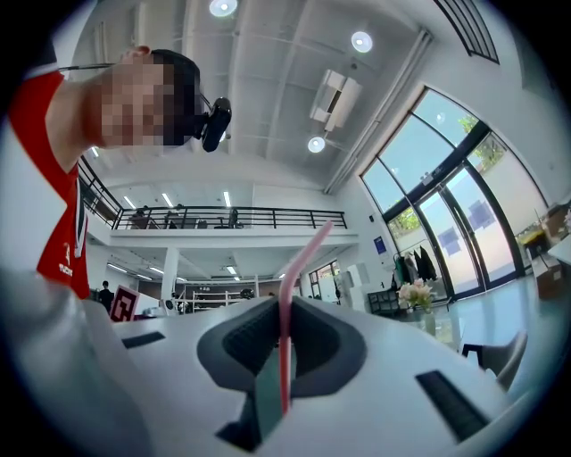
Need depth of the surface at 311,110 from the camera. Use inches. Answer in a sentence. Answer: The estimated depth of the surface at 311,110 from the camera is 115.8in.
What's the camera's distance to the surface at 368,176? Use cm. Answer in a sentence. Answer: Relative to the camera, the surface at 368,176 sits at a depth of 398.3cm.
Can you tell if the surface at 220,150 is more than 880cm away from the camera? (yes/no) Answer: no
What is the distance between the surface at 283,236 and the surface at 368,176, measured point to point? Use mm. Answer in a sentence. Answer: The direct distance between the surface at 283,236 and the surface at 368,176 works out to 3462mm.
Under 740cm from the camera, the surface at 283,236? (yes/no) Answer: yes
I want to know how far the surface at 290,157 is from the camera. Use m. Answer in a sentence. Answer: The surface at 290,157 appears at a camera distance of 4.836m.
